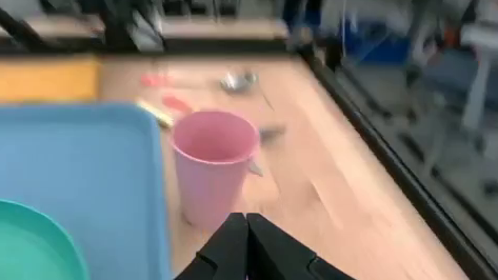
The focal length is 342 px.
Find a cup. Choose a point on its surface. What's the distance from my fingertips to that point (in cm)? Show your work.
Where the fingertips would meet: pixel (242, 225), depth ≈ 10.9 cm
Cup: pixel (213, 166), depth ≈ 28.3 cm
Ahead = object depth - fingertip depth = 28.3 - 10.9 = 17.4 cm
Right of the fingertips ≈ -0.7 cm
Down from the fingertips ≈ -2.0 cm
Total distance = √(ahead² + right² + down²) = √(17.4² + (-0.7)² + (-2.0)²) = 17.5 cm
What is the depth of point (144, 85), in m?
0.565
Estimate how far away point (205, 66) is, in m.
0.635
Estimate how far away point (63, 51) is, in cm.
60.6
